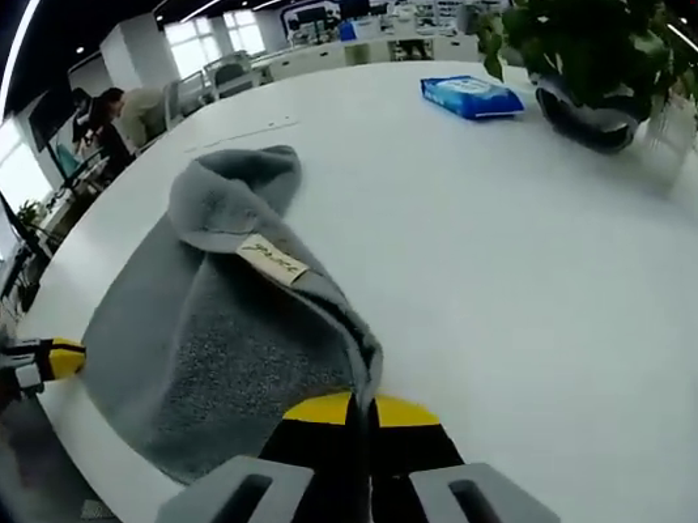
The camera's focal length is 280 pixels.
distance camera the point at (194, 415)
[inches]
4.6 inches.
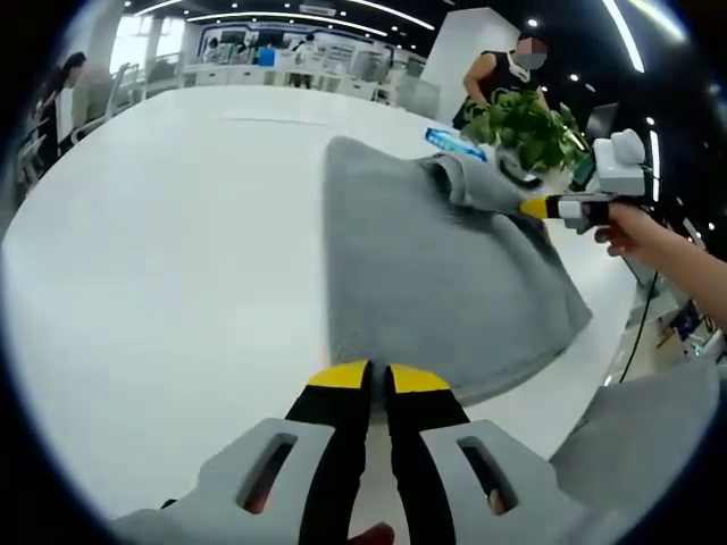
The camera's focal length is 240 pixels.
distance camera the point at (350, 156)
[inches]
11.5 inches.
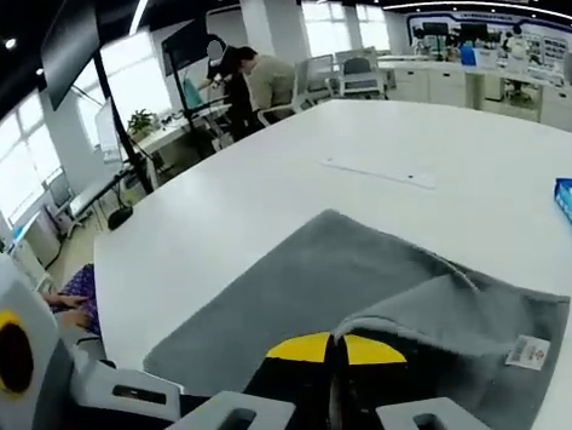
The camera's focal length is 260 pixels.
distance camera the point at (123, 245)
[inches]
21.1 inches.
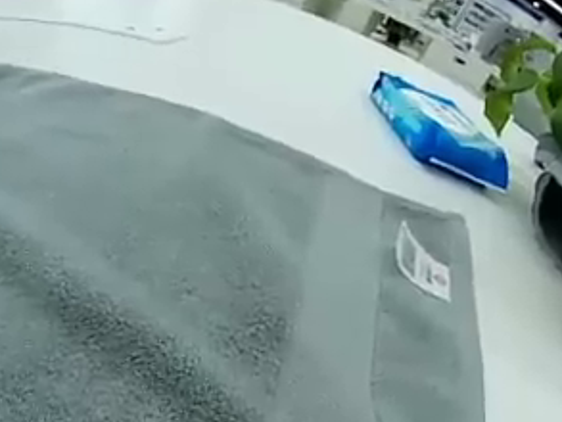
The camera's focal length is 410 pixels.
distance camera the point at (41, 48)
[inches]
12.9 inches.
